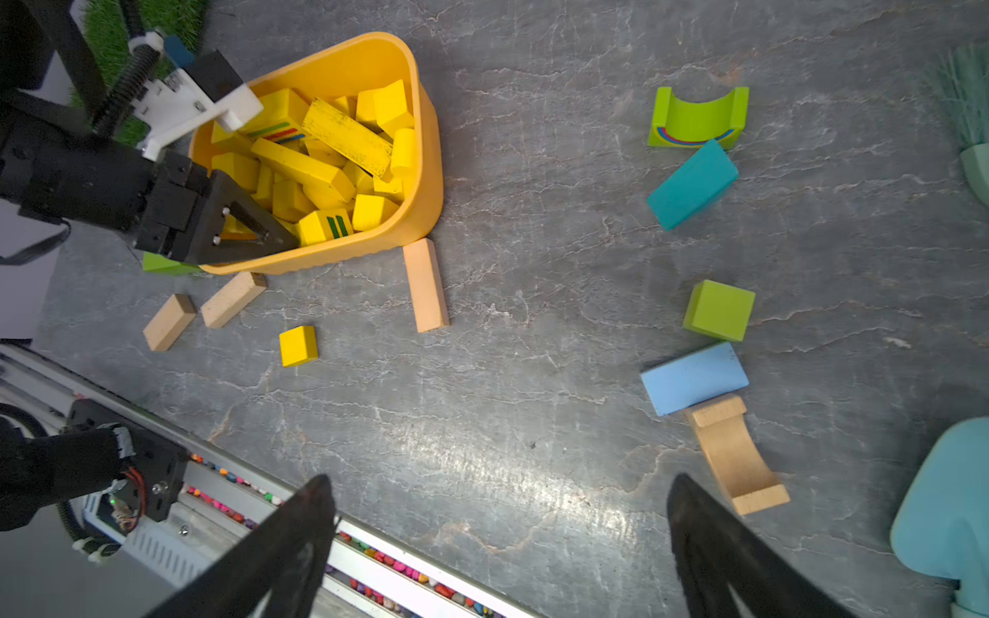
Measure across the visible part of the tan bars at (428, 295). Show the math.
Real size: about 7.4 cm
Opposite edges: (418, 240), (434, 328)
Apparent size = sqrt((434 - 418)^2 + (328 - 240)^2) = 89 px
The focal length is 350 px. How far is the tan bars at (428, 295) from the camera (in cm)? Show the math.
Distance = focal length * real size / apparent size = 350 * 7.4 / 89 = 29.1 cm
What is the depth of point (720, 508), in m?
0.08
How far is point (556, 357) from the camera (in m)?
0.28
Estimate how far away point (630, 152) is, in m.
0.28
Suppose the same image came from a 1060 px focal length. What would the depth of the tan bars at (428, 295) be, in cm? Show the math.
Distance = focal length * real size / apparent size = 1060 * 7.4 / 89 = 88.1 cm
